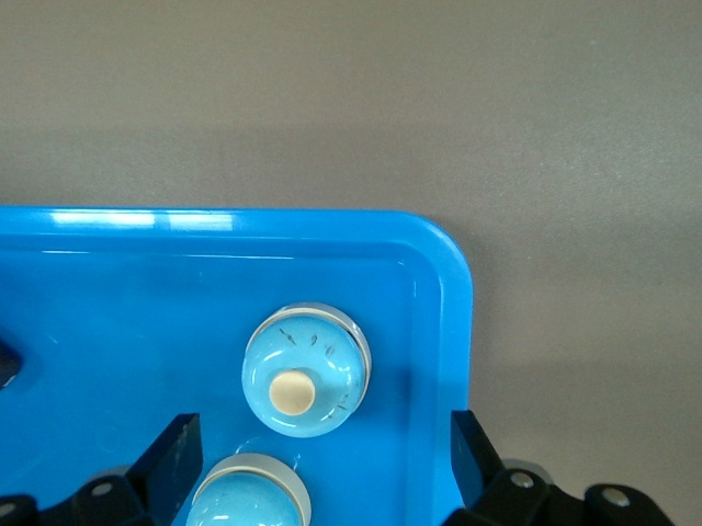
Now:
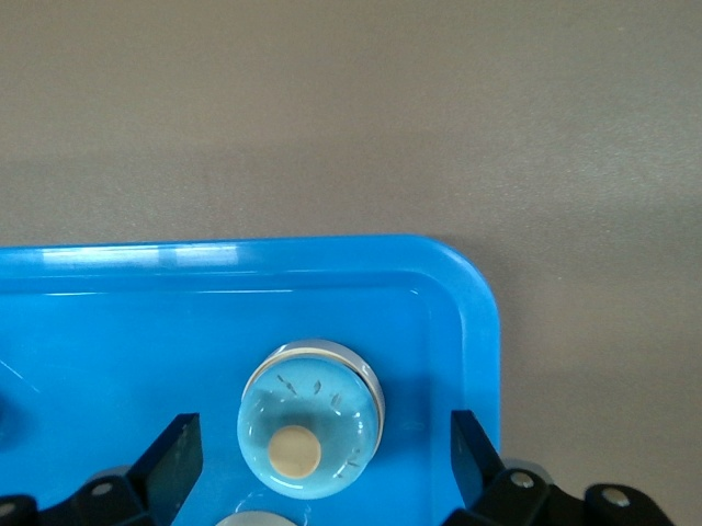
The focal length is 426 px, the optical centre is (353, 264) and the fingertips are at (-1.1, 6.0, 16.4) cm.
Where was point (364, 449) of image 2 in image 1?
[352, 395]
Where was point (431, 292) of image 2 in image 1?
[416, 263]
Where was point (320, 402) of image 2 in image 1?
[315, 352]
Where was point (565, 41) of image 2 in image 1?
[544, 49]
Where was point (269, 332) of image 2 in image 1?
[273, 295]
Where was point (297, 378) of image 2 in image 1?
[297, 332]
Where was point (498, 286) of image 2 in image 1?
[475, 262]
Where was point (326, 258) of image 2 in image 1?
[327, 228]
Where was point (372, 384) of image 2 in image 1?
[361, 342]
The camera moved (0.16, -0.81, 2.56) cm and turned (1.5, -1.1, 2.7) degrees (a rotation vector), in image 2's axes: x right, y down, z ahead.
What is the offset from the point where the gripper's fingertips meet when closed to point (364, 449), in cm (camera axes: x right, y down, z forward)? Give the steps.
In image 1: (352, 395)
Lens distortion: small
With the camera's turn undone = (352, 395) rotated by (-1.5, 1.1, -2.7) degrees = (367, 407)
Shift in y = 407 - 449 = -42 px
Pixels from centre = 407 - 264 = 143 px
Depth = (focal length * move down - pixels from centre * move ahead) / shift = (426 * (-0.81) - 143 * 2.56) / (-42) = (-345.06 - 366.08) / (-42) = -711.14 / (-42) = 16.9 cm
Right of the camera = (x - centre x) * depth / focal length = (364 - 353) * 16.9 / 426 = 0.4 cm
Down from the camera = (y - centre y) * depth / focal length = (449 - 264) * 16.9 / 426 = 7.3 cm
From the fingertips = (right, down, depth) - fingertips = (0.4, 7.3, 16.9) - (-1.1, 6.0, 16.4) = (1.5, 1.3, 0.5) cm
If I closed now, would that point be between the fingertips? maybe
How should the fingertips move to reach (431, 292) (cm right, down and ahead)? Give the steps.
In image 1: (416, 263)
Lens distortion: small
With the camera's turn undone = (416, 263) rotated by (-1.5, 1.1, -2.7) degrees = (425, 271)
Shift in y = 271 - 292 = -21 px
Pixels from centre = 271 - 264 = 7 px
Depth = (focal length * move down - pixels from centre * move ahead) / shift = (426 * (-0.81) - 7 * 2.56) / (-21) = (-345.06 - 17.92) / (-21) = -362.98 / (-21) = 17.3 cm
Right of the camera = (x - centre x) * depth / focal length = (431 - 353) * 17.3 / 426 = 3.2 cm
Down from the camera = (y - centre y) * depth / focal length = (292 - 264) * 17.3 / 426 = 1.1 cm
From the fingertips = (right, down, depth) - fingertips = (3.2, 1.1, 17.3) - (-1.1, 6.0, 16.4) = (4.3, -4.9, 0.9) cm
If I closed now, would that point be between the fingertips? no
